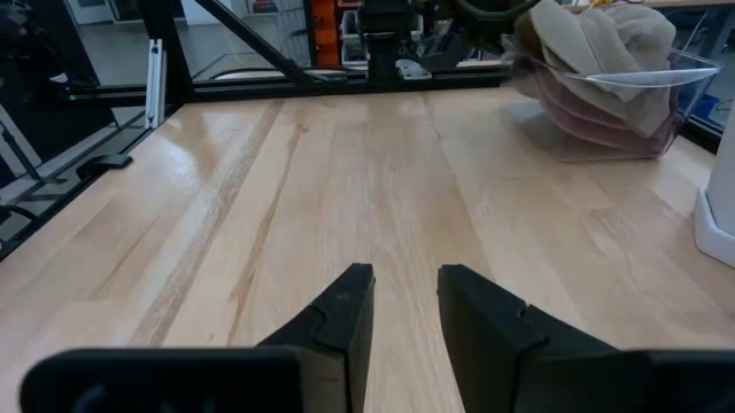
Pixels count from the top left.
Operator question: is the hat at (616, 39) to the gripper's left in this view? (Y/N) N
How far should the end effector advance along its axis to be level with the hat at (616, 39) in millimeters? 301 mm
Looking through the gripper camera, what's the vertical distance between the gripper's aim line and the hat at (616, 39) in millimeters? 86 mm up
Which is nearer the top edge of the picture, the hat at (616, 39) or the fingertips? the hat at (616, 39)
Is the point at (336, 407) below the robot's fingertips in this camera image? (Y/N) Y
